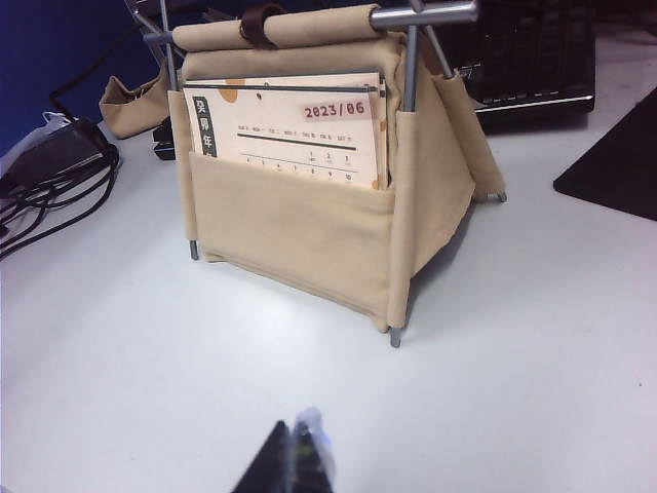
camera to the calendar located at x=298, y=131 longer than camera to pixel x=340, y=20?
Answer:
Yes
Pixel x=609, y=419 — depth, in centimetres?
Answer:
About 18.9 cm
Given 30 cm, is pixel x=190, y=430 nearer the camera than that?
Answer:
Yes
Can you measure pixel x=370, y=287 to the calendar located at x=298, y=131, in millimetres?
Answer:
About 92 mm
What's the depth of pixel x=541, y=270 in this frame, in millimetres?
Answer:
About 255 mm
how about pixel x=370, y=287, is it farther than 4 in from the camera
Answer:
Yes
